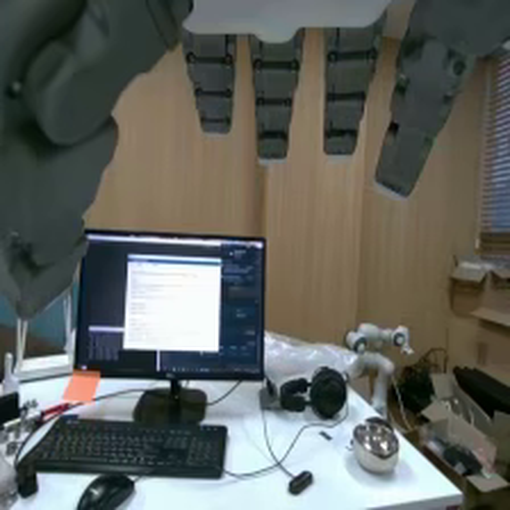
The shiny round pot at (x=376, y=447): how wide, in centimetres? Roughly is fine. I'd say 10 centimetres.
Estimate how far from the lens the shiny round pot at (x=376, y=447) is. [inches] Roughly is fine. Looks like 29 inches.
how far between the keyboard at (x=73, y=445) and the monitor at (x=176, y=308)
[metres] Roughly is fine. Straight line: 0.35 metres.
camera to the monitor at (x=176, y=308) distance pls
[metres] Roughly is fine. 0.92 metres or so.
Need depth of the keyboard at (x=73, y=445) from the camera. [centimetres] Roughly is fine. It's about 73 centimetres away.
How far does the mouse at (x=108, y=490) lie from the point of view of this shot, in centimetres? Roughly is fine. Roughly 59 centimetres.
